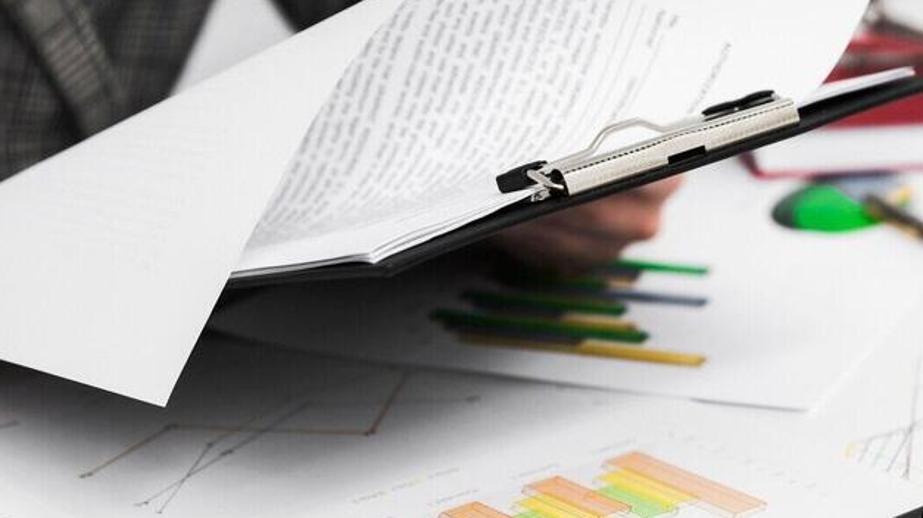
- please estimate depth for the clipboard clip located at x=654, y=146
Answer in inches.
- The clipboard clip located at x=654, y=146 sits about 29.3 in away.
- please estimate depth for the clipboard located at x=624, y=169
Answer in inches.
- It's roughly 29.1 in from the lens.
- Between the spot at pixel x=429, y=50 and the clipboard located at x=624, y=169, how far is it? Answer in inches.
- It's about 3.9 in.
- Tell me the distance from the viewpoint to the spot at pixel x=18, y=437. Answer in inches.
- About 30.7 in.
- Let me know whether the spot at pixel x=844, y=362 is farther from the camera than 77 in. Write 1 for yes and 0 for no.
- 0
